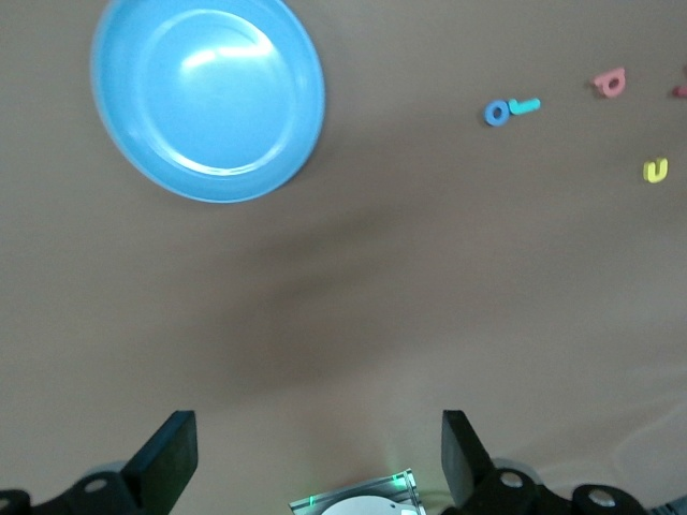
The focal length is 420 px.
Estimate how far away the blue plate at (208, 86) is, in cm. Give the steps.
Physical span ≈ 19.9 cm
Opposite edges: (96, 101), (324, 101)
Span in the image = 324 - 96 = 228 px
Distance = focal length · physical span / span in the image = 420 · 19.9 / 228 = 36.7 cm
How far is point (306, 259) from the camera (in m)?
0.47
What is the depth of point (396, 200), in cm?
45.4
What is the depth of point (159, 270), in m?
0.45
